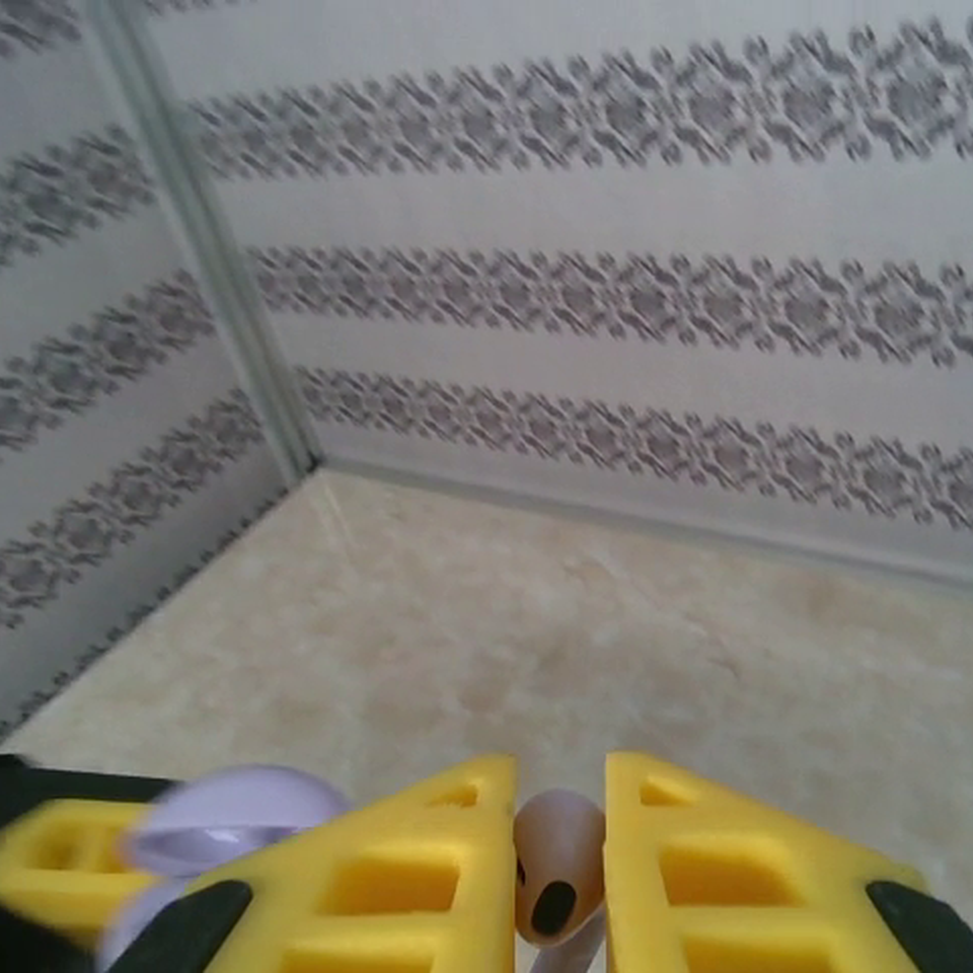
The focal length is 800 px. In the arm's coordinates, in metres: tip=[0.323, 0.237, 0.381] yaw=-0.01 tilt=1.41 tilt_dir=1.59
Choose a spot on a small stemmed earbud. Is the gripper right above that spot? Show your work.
Small stemmed earbud: pixel (558, 862)
Spot straight below the gripper: (563, 796)
Gap right in the image ≈ 0.000 m
Gap up in the image ≈ -0.011 m
Image right, in the arm's axes = (cos(yaw), sin(yaw)) = (cos(-0.01), sin(-0.01)) = (1.000, -0.010)
Image up, in the arm's axes = (-sin(yaw), cos(yaw)) = (0.010, 1.000)
Move = gap right · image right + gap up · image up = 0.000 · (1.000, -0.010) + (-0.011) · (0.010, 1.000) = (0.000, -0.011) m
New position = tip + move = (0.323, 0.237) + (0.000, -0.011) = (0.323, 0.226) m
Distance to move = √(0.000² + (-0.011)²) = 0.011 m
Lined up (within 0.02 m)? 0.011 < 0.02, so yes
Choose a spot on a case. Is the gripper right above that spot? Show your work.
Case: pixel (215, 832)
Spot straight below the gripper: (563, 796)
Gap right in the image ≈ -0.076 m
Gap up in the image ≈ 0.032 m, ignoring height (the point only appears below the landing spot because of the viewpoint)
Image right, in the arm's axes = (cos(yaw), sin(yaw)) = (cos(-0.01), sin(-0.01)) = (1.000, -0.010)
Image up, in the arm's axes = (-sin(yaw), cos(yaw)) = (0.010, 1.000)
Move = gap right · image right + gap up · image up = -0.076 · (1.000, -0.010) + 0.032 · (0.010, 1.000) = (-0.076, 0.033) m
New position = tip + move = (0.323, 0.237) + (-0.076, 0.033) = (0.247, 0.270) m
Distance to move = √((-0.076)² + 0.033²) = 0.083 m
Lined up (within 0.02 m)? 0.083 ≥ 0.02, so no
